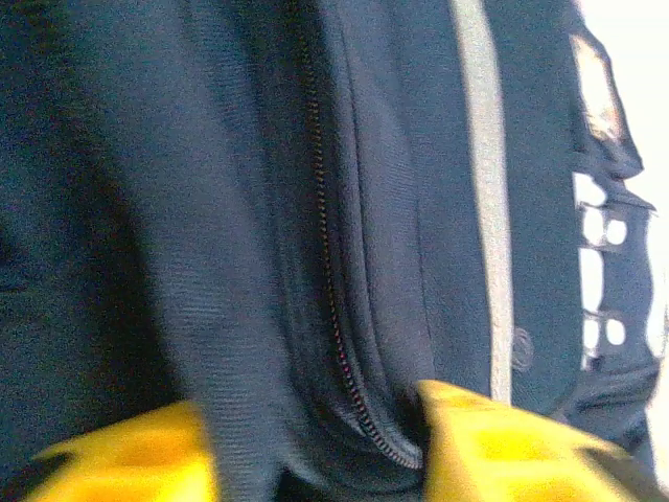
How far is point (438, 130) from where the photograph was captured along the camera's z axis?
0.435 feet

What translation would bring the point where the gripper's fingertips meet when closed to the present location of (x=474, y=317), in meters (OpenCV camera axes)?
(0.049, -0.012, 0.049)

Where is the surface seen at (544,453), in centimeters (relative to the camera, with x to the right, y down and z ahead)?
(3.3, 3.1, 6.2)

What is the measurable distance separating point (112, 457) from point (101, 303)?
3.2cm

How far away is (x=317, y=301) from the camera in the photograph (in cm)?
8.7

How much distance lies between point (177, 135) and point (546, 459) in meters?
0.08

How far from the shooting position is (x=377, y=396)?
85 mm

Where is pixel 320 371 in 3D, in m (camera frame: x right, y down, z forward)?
(-0.002, 0.025, 0.086)

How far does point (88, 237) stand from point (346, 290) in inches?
2.07

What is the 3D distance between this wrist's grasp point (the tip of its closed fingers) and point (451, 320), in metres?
0.06

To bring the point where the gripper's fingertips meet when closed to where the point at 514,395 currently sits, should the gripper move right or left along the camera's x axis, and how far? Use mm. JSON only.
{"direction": "right", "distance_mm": 72}

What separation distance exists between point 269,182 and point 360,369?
0.142 feet

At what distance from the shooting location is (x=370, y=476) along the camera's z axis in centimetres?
9.3

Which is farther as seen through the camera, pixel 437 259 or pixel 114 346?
pixel 437 259

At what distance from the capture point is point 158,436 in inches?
2.76

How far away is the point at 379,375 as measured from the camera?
0.279 feet

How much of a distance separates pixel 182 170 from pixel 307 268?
3.2 centimetres

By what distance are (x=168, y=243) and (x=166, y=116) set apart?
0.071 ft

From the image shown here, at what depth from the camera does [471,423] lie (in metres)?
0.07

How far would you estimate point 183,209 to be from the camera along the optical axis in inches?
2.74

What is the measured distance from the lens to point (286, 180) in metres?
0.09

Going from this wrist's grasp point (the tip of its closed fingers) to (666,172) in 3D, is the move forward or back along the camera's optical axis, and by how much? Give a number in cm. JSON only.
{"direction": "forward", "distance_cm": 36.2}

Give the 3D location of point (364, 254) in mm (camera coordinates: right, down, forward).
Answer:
(7, 1, 86)

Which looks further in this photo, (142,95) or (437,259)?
(437,259)
